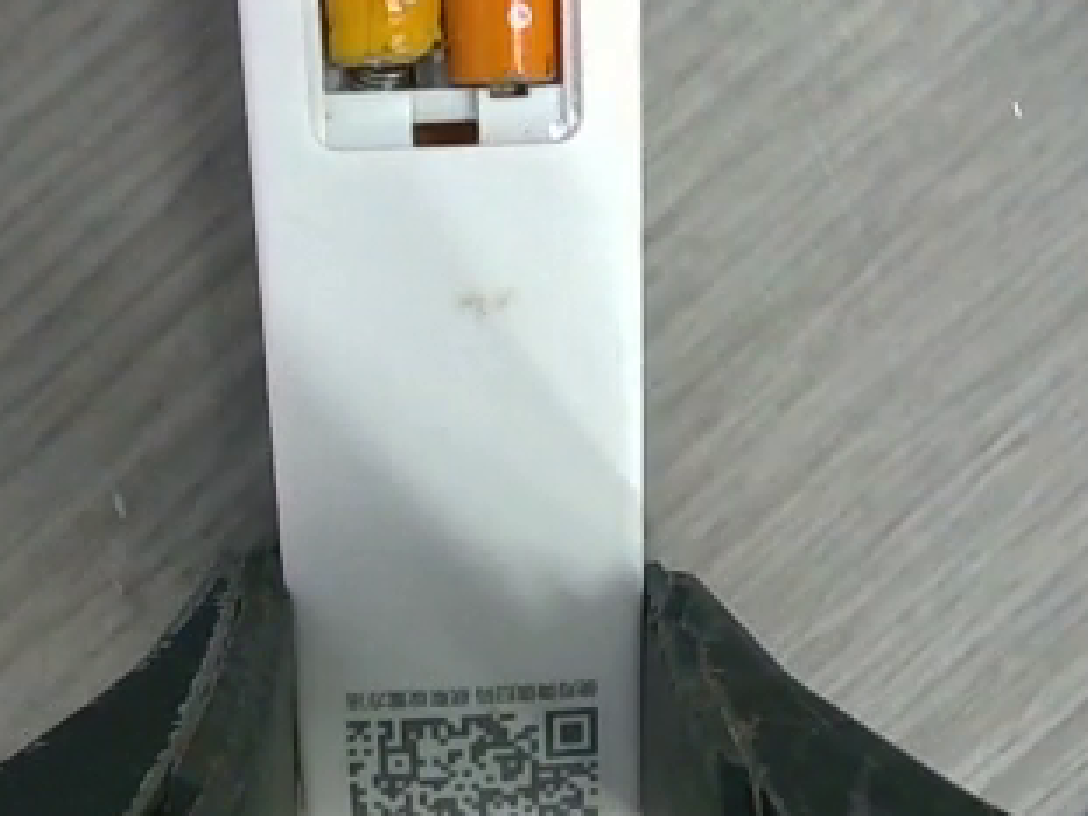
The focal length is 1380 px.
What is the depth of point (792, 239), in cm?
15.0
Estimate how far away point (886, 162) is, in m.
0.15
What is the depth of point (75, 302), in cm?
14.1
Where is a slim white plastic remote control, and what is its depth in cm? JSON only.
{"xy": [453, 253], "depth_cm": 12.4}
